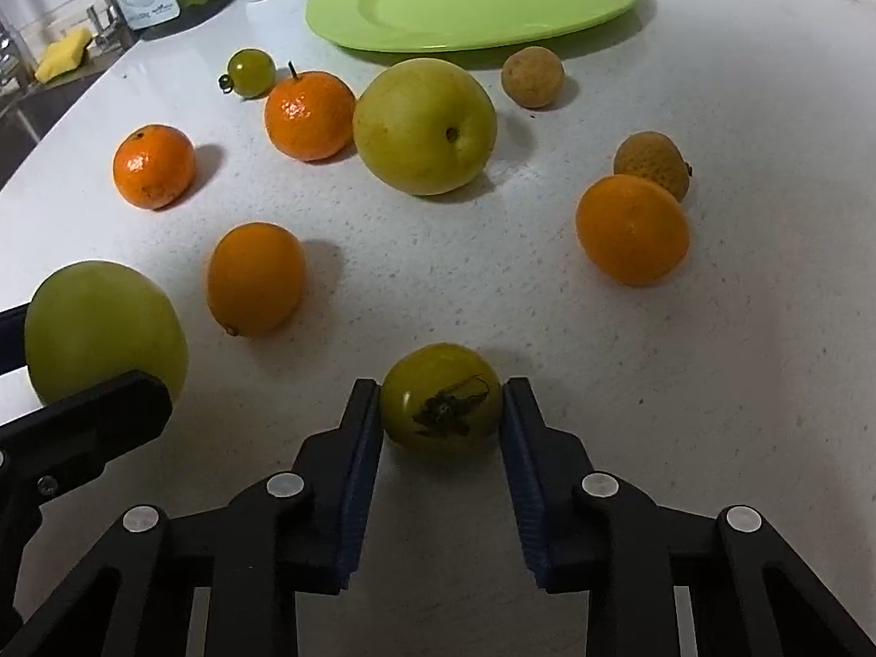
Is the green apple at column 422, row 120 narrow enough to fit in the gripper, which opens to 82 millimetres?
Yes.
If the yellow sponge stays put, which way does the green apple go to reach it, right or left?
left
Does the green apple have to move farther from or closer to the camera to get to the yellow sponge?
farther
